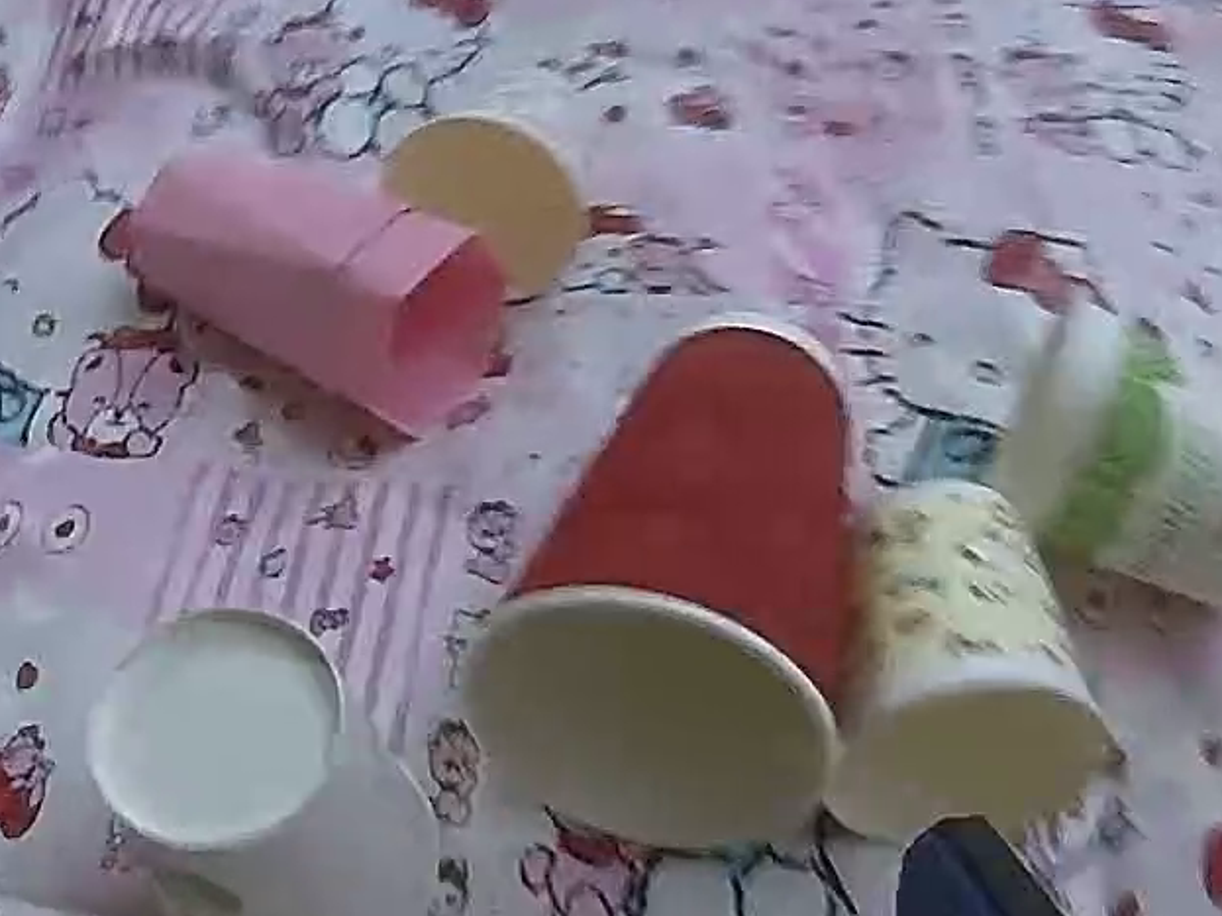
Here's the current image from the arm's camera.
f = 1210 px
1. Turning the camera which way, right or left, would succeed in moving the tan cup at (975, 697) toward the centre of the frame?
right
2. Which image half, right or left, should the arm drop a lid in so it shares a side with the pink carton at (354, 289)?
left
